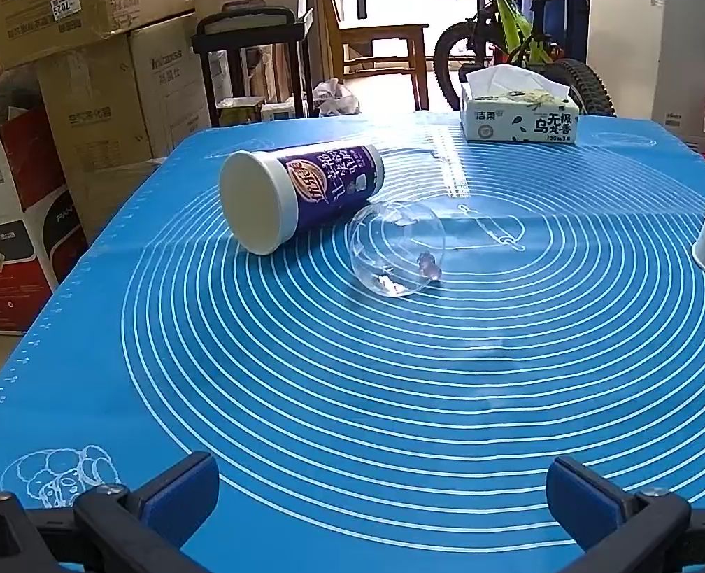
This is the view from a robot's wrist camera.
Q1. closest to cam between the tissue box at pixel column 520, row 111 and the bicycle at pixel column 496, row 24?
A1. tissue box

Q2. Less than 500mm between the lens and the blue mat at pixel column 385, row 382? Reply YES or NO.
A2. YES

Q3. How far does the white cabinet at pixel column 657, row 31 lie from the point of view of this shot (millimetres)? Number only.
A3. 1208

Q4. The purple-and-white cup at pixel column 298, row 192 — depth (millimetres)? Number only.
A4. 380

